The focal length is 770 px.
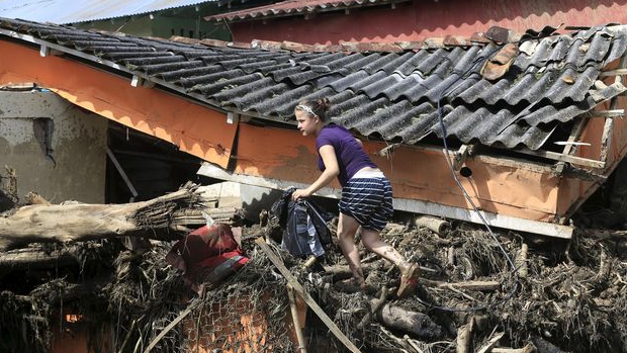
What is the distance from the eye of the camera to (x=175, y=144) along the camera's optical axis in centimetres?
861

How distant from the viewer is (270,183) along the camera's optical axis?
26.8 ft

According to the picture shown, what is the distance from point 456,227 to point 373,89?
179cm

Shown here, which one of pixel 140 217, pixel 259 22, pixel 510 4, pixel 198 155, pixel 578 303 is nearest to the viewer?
pixel 140 217

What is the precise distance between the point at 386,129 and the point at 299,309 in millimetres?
2026

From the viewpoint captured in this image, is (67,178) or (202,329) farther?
(67,178)

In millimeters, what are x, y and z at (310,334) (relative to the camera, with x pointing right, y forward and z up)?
(-19, 5859, -1201)

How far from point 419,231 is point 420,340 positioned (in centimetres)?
142

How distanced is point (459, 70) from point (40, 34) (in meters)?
4.68

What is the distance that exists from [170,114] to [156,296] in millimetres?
3004

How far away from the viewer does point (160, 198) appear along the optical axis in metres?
5.26

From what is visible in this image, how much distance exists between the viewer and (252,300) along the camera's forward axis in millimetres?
5732

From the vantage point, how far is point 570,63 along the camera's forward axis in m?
7.86

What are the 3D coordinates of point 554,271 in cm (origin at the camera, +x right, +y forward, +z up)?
(212, 676, -84)

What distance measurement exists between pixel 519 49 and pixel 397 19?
4579 mm

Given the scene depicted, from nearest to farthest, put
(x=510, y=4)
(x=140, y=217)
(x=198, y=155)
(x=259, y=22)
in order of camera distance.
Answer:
1. (x=140, y=217)
2. (x=198, y=155)
3. (x=510, y=4)
4. (x=259, y=22)

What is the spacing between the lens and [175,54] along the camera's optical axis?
30.0ft

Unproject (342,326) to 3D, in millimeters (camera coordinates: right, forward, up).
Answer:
(215, 5729, -1114)

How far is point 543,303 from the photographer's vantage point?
248 inches

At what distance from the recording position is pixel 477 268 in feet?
22.5

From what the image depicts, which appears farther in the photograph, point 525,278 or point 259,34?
point 259,34

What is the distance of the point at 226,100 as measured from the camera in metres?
7.70

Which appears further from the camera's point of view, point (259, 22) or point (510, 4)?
point (259, 22)
